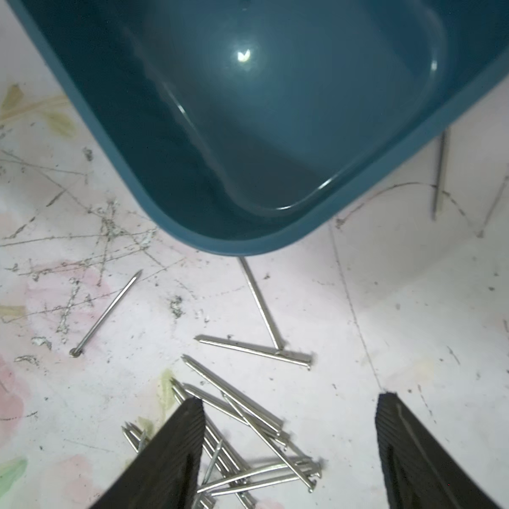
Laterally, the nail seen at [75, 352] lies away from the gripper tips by 14.5 centimeters to the left.
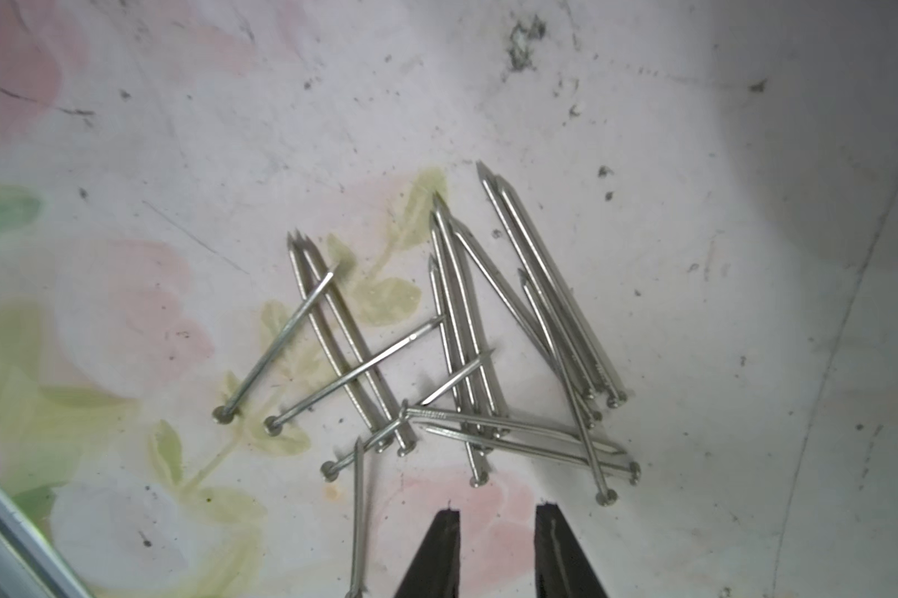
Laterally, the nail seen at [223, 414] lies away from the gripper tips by 10.1 centimeters to the left.
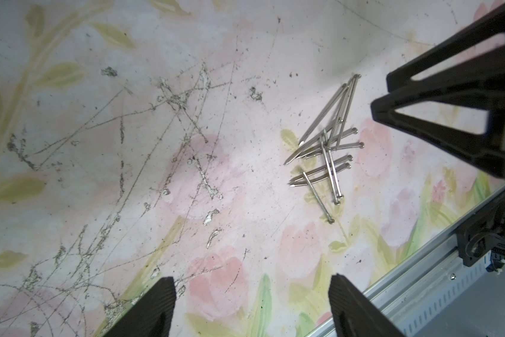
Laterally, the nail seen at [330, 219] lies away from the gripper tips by 8.8 centimeters to the right.
